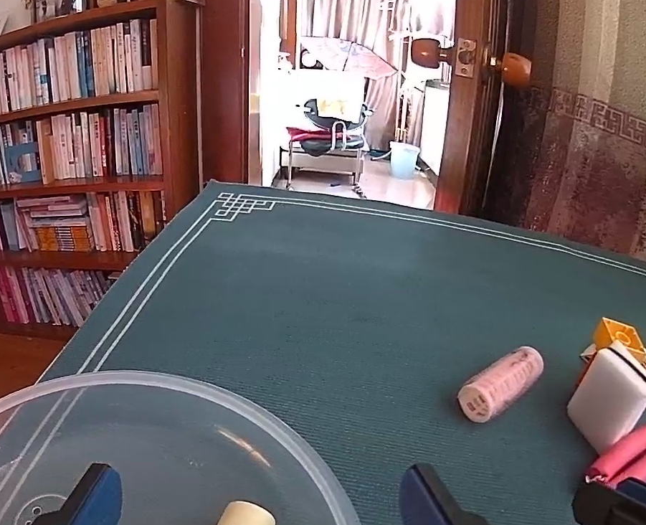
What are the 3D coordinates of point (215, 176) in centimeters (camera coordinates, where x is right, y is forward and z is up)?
(-32.4, 133.1, 27.4)

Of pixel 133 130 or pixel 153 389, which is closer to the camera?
pixel 153 389

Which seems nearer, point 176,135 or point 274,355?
point 274,355

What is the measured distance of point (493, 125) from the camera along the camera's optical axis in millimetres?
907

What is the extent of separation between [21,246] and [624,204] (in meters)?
1.670

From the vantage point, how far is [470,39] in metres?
0.529

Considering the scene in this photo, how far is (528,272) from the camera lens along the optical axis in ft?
1.453

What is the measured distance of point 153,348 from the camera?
0.281 metres

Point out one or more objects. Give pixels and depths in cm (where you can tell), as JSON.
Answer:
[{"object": "clear plastic bowl", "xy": [325, 495]}, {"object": "bookshelf", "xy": [38, 164], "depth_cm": 114.0}, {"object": "table", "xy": [340, 300], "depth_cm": 35.2}]

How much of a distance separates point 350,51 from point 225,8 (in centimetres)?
331.0

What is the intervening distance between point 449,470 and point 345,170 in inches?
122.09

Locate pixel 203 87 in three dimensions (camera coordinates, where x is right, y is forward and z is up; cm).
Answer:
(-33.1, 120.7, 53.2)

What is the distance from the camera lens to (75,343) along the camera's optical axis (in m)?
0.278

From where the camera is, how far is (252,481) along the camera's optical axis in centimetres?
18.5

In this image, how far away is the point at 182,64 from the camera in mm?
1072

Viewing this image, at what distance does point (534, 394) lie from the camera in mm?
274

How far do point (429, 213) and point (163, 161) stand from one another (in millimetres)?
791

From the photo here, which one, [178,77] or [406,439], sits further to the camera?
[178,77]
